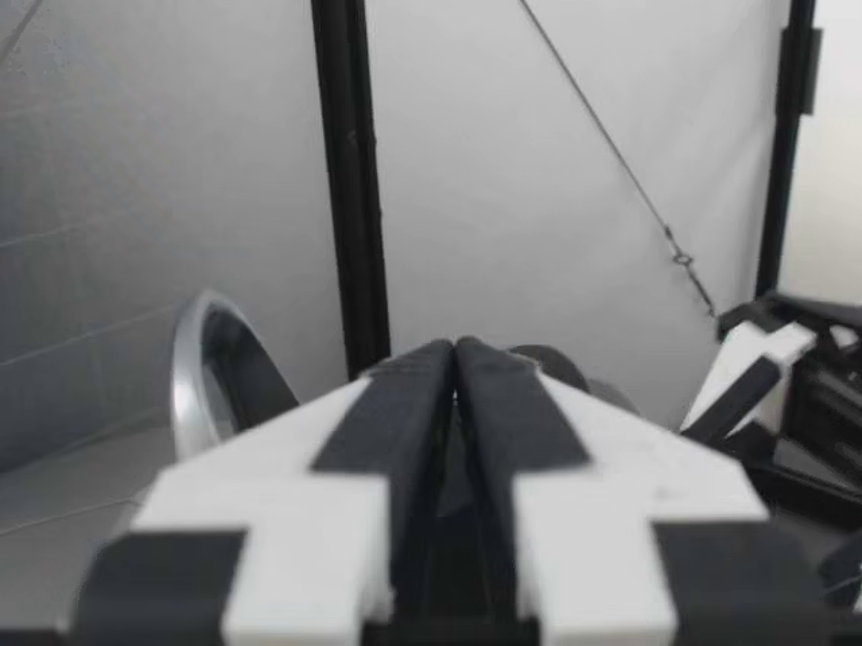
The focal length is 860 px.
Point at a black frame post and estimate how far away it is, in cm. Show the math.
Location: (348, 205)
Edges: (330, 189), (376, 184)
Apparent span = √((376 - 330)² + (189 - 184)²) = 46 px
True span ≈ 2.4 cm
Distance = focal length · true span / apparent span = 860 · 2.4 / 46 = 44.9 cm
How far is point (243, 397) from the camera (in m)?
0.289
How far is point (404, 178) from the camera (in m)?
0.473
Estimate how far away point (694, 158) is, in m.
0.687
